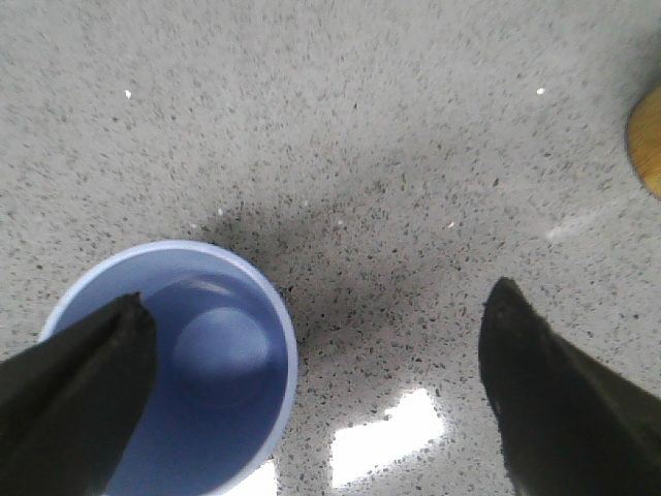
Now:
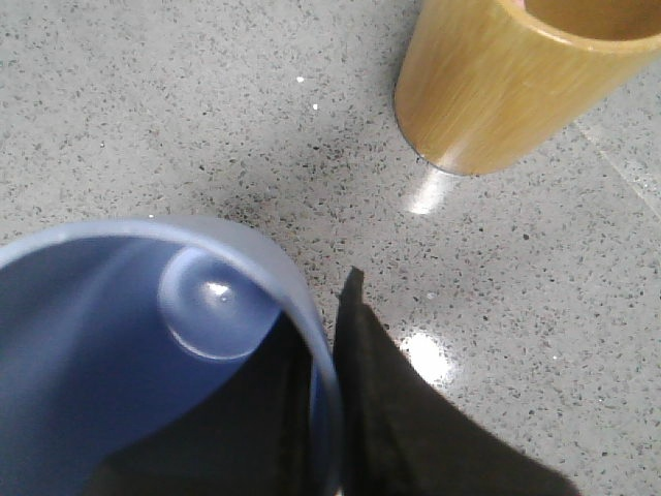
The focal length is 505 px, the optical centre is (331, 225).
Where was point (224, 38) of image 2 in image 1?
[481, 39]
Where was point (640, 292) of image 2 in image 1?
out of view
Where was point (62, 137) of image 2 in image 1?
[321, 90]
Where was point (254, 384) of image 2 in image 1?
on the gripper
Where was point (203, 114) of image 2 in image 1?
[451, 100]
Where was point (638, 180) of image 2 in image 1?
out of view
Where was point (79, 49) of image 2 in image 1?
[350, 17]
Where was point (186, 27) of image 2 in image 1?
[448, 21]
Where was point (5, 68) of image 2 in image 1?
[282, 18]
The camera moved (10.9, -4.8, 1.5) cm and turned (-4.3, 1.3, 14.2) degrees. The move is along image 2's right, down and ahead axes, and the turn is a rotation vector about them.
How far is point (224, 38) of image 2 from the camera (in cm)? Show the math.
Same point in image 1: (481, 39)
Lens distortion: small
Corrected for the turn = (481, 39) rotated by (4.3, -1.3, -14.2) degrees = (417, -35)
Disparity in x = 417 - 224 = 193 px
Pixels from centre = 417 - 331 = 86 px
Depth = (focal length × move right - pixels from centre × move ahead) / disparity = (505 × 10.9 - 86 × 1.5) / 193 = (5504.5 - 129) / 193 = 5375.5 / 193 = 27.9 cm
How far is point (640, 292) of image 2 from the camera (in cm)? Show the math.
Same point in image 1: out of view, so can't triangulate
Depth ≈ 26.0 cm
